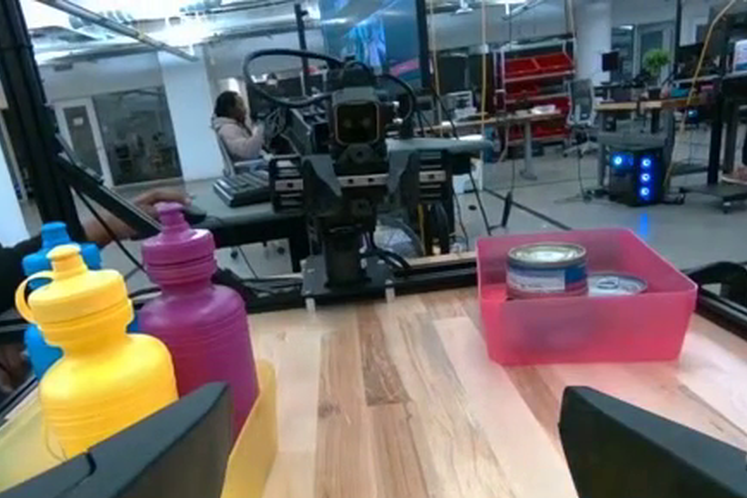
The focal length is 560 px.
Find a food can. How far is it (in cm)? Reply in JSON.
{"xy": [544, 274], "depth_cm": 56.1}
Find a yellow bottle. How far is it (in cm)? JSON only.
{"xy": [109, 385], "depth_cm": 27.7}
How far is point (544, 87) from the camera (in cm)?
474.7
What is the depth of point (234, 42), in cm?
442.2
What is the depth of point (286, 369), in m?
0.585
